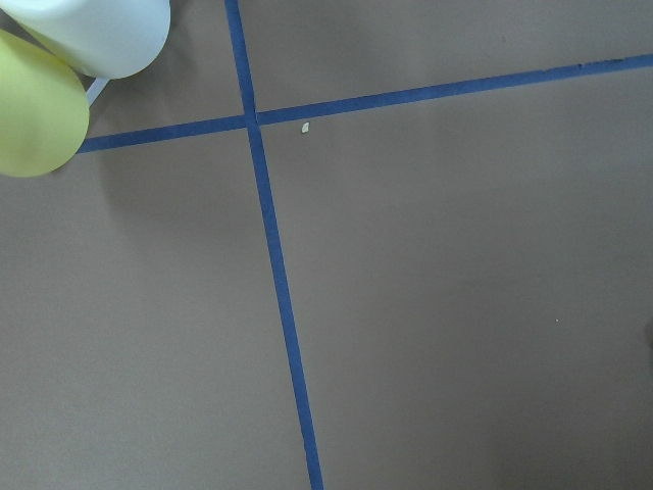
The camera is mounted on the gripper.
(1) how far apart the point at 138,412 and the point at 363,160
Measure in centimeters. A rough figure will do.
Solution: Just about 26 cm.
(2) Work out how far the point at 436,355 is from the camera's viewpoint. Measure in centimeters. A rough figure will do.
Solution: 39 cm.
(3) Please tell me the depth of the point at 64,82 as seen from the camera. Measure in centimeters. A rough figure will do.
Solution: Close to 26 cm.
